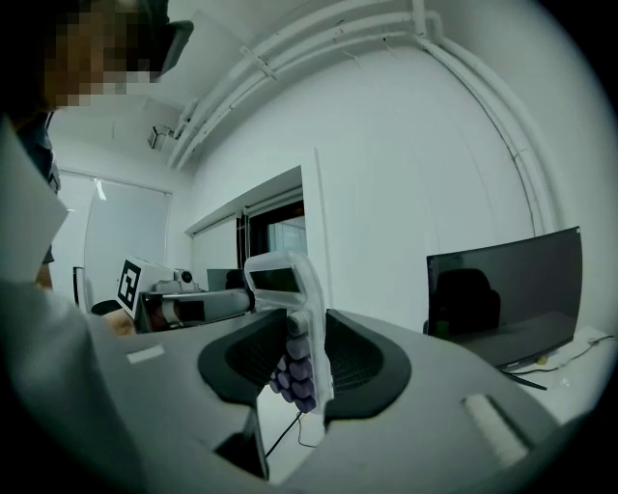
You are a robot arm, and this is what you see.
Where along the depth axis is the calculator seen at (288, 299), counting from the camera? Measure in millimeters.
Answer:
I'd estimate 103mm.
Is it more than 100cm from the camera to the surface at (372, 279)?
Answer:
Nope.
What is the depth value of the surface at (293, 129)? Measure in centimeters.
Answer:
Close to 87.7cm.
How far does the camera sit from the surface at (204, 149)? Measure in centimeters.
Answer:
190.2cm or so.
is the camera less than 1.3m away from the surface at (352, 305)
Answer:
Yep.
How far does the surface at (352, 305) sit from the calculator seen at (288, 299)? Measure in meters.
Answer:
Estimated: 0.596m.
